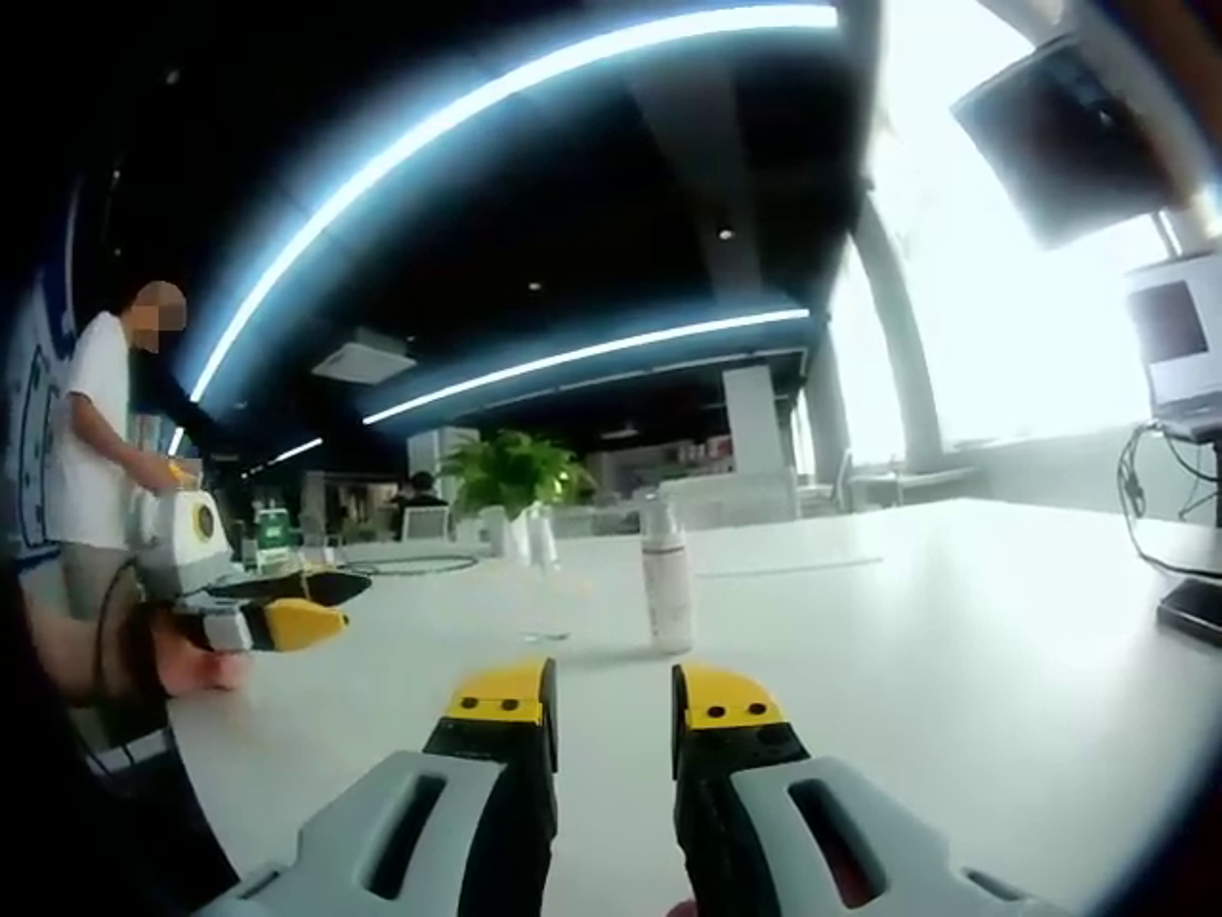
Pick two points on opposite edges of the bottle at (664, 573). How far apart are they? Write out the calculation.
Real size ≈ 3.4 cm
Endpoints: (644, 576), (689, 571)
Size in pixels = √((689 − 644)² + (576 − 571)²) = 45 px
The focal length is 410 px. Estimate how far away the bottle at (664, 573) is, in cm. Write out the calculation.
Distance = focal length × real size ÷ size in pixels = 410 × 3.4 ÷ 45 = 31.0 cm
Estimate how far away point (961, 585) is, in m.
0.284
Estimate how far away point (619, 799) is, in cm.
12.6
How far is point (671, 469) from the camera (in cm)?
492.3
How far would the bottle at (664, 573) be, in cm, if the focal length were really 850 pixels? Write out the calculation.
Distance = focal length × real size ÷ size in pixels = 850 × 3.4 ÷ 45 = 64.2 cm
